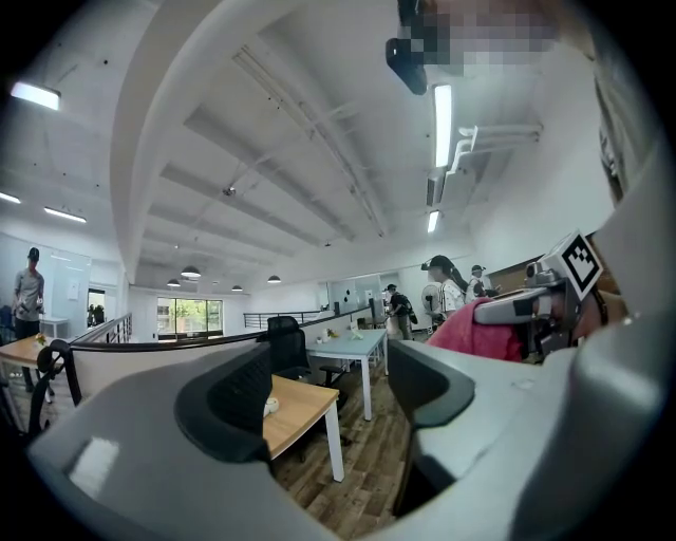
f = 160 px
1. Determine whether pixel 204,183 is positioned at a distance of less than 6 m from the camera.
Yep
2. Find the distance between pixel 402,303 and pixel 265,354. (in meters) A rough figure will do. Answer in a sentence.
The vector from pixel 402,303 to pixel 265,354 has a length of 4.1 m.
3. What's the distance to pixel 195,247 from the camera position in meters? A rough figure will do. Answer in a sentence.
Along the camera's viewing axis, pixel 195,247 is 4.3 m out.
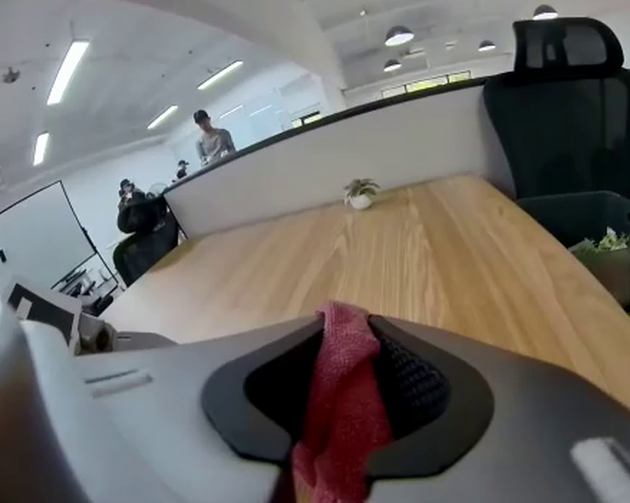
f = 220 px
4. Determine whether pixel 323,106 is positioned at a distance of less than 11 m from the camera.
Yep
5. Find the distance between pixel 267,288 and pixel 472,255. (in meters) A rough figure will do. Answer in a sentence.
The vector from pixel 267,288 to pixel 472,255 has a length of 0.4 m.
6. What's the distance to pixel 267,288 from the camera position in meters? A rough figure will do. Answer in a sentence.
Along the camera's viewing axis, pixel 267,288 is 0.4 m out.
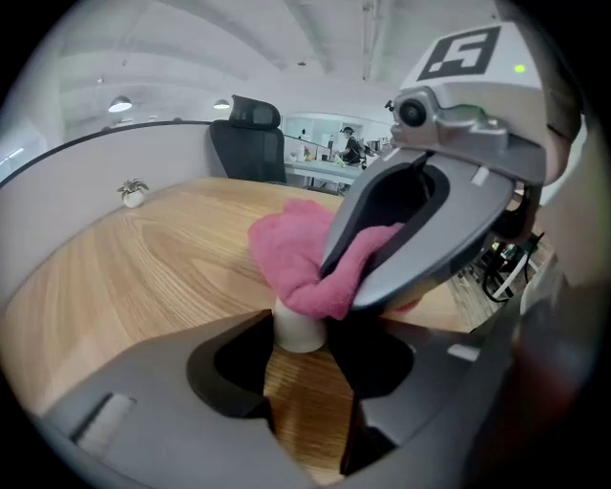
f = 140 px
7. Determine whether pixel 367,122 is positioned at a distance of less than 7 m from the camera.
Yep
8. Find the distance between pixel 367,122 and pixel 320,351. (in meters) A rough figure will do. Answer in a sentence.
The vector from pixel 367,122 to pixel 320,351 has a length of 5.5 m.
9. What's the distance to pixel 334,260 from the camera position in meters? A rough figure will do. Answer in a sentence.
Along the camera's viewing axis, pixel 334,260 is 0.1 m out.
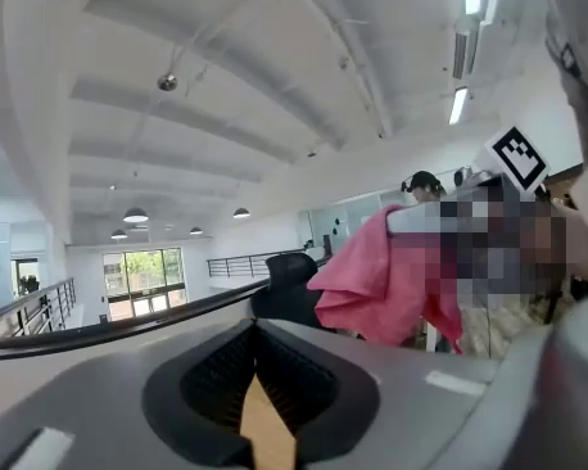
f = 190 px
10. Determine whether pixel 283,153 is positioned at a distance of less than 8.6 m from the camera.
Yep
11. Find the distance between pixel 280,284 and pixel 357,132. (in meters) A rough figure will do. Answer in a sentence.
The vector from pixel 280,284 to pixel 357,132 has a length of 5.0 m.
12. What's the distance to pixel 357,132 from the camera position in meters? A rough figure will do. Answer in a sentence.
Along the camera's viewing axis, pixel 357,132 is 4.6 m out.
